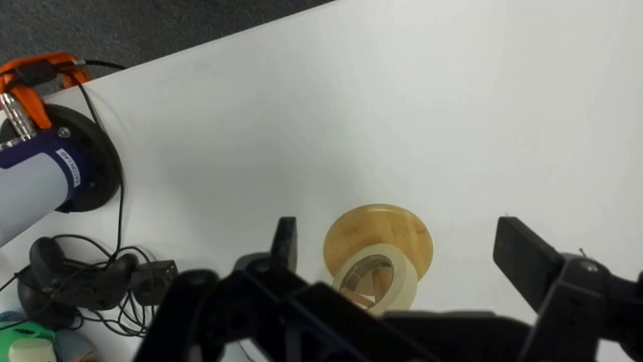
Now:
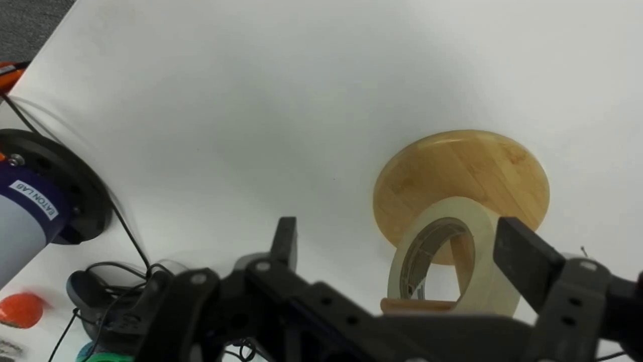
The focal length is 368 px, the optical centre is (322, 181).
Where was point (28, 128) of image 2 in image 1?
[88, 113]
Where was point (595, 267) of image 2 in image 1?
on the gripper
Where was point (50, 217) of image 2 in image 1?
[75, 185]
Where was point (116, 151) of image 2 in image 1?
[149, 150]
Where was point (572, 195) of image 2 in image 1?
[444, 263]
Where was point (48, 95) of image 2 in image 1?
[118, 96]
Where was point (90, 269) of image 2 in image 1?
[56, 239]
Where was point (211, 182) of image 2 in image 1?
[214, 194]
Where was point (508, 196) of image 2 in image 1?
[410, 254]
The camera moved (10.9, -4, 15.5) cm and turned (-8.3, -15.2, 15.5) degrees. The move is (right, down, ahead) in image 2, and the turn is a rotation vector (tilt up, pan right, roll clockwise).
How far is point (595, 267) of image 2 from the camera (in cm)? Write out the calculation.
Same point in image 1: it moves with the camera, so can't triangulate
Depth ≈ 11.4 cm
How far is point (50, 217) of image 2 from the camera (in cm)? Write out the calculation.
Same point in image 1: (75, 185)
Lens distortion: small
Without the rotation = (75, 185) rotated by (8.3, 15.2, -15.5) degrees = (199, 180)
Parallax in x = 199 - 50 = 149 px
Pixels from centre = 199 - 322 = -123 px
Depth = (focal length × move right - pixels from centre × move ahead) / parallax = (368 × 10.9 - (-123) × 15.5) / 149 = (4011.2 - (-1906.5)) / 149 = 5917.7 / 149 = 39.7 cm
